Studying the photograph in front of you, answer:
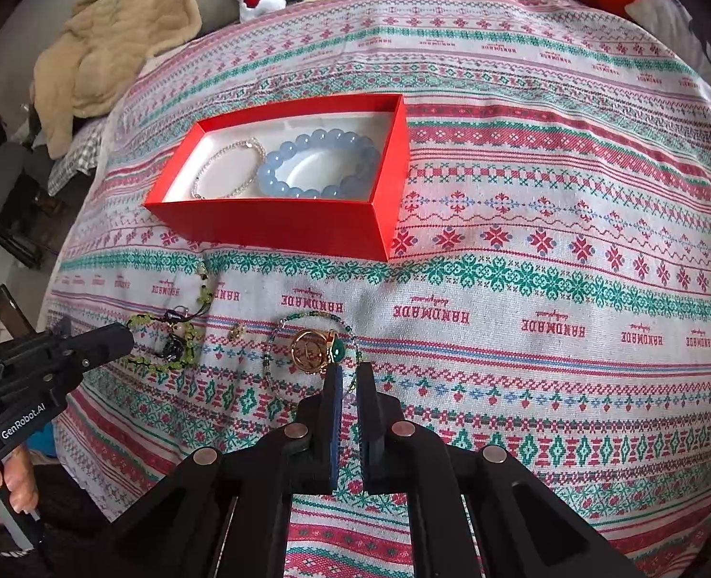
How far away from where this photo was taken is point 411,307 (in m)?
0.16

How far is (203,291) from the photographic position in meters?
0.20

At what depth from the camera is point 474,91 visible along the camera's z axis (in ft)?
0.65

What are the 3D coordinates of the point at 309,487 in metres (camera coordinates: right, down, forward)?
(-0.011, 0.049, 0.060)

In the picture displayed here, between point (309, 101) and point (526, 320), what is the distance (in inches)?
7.74

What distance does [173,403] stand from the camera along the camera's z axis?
174 millimetres

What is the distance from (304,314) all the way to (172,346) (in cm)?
11.0

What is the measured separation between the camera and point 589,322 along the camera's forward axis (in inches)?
5.05

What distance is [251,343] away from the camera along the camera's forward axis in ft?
0.58

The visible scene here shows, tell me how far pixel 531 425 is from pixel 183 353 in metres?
0.23

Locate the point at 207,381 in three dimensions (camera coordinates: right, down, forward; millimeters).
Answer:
(-100, 62, 174)

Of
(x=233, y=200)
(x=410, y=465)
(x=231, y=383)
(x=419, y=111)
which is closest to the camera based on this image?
(x=410, y=465)

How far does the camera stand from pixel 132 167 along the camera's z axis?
0.31 meters

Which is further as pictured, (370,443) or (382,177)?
(382,177)

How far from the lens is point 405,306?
15.8 cm

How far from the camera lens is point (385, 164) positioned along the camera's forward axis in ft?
0.45

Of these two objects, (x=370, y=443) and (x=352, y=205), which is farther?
(x=352, y=205)

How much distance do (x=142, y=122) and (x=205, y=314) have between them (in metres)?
0.50

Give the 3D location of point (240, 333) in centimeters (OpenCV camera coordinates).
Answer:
(-7.5, 2.8, 18.1)

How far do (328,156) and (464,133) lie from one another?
0.11 meters

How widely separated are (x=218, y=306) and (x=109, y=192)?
30.7 centimetres

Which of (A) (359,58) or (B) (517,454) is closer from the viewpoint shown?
(B) (517,454)

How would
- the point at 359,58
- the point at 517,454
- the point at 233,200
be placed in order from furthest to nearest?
the point at 359,58 → the point at 233,200 → the point at 517,454
